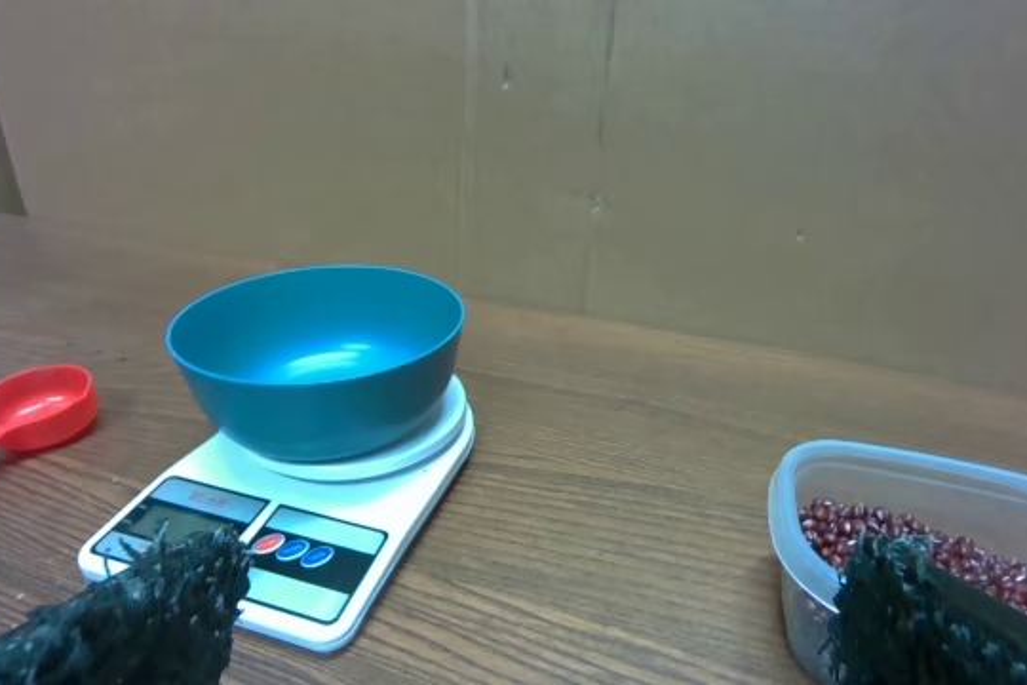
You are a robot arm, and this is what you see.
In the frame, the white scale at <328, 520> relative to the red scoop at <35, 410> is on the right.
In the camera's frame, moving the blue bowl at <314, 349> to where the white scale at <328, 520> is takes 5.1 centimeters to the right, 9.0 centimeters down and 11.5 centimeters back.
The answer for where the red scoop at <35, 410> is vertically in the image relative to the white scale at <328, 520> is up.
